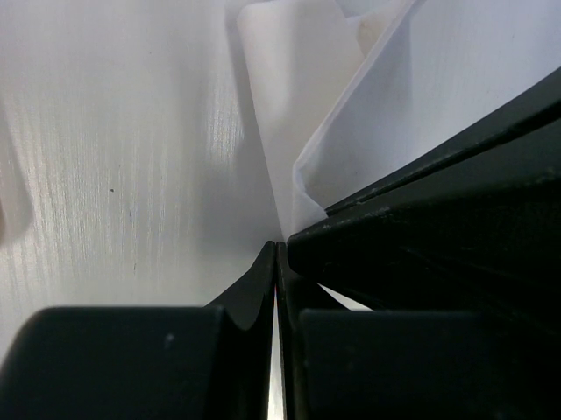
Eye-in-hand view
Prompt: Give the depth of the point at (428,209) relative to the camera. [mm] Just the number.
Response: 62

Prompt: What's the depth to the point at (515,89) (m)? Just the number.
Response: 0.177

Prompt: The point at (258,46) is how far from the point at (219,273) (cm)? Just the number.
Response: 9.3

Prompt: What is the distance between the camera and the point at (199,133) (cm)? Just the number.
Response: 13.2

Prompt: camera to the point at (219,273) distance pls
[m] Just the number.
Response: 0.147

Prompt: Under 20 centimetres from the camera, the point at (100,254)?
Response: yes

